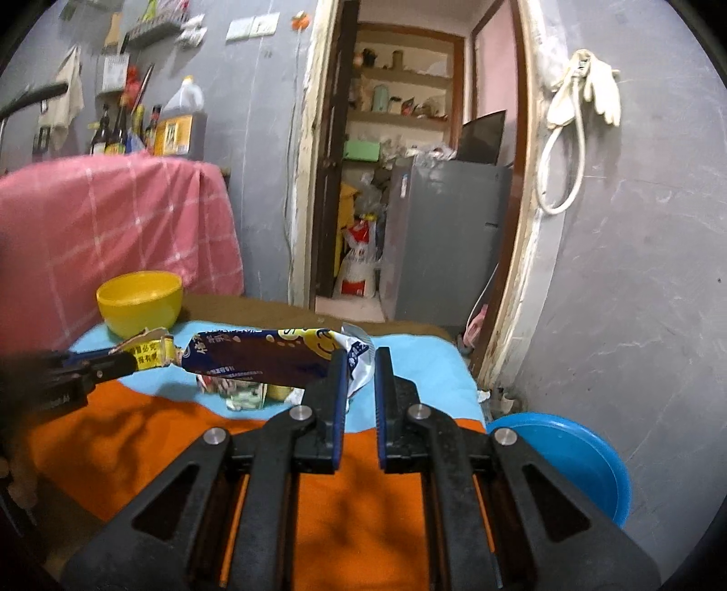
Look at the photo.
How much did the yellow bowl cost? Can't tell from the photo.
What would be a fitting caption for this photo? A gripper's-eye view of a cluttered home workspace beside an open doorway.
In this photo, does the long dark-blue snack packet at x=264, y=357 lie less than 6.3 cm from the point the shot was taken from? no
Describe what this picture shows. Black gripper jaws reach over a blue and orange surface where another gripper at the left holds a shiny dark packet, with a yellow bowl, a blue basin, a pink checked cloth and a doorway to a room with shelves and a grey fridge-like appliance around it.
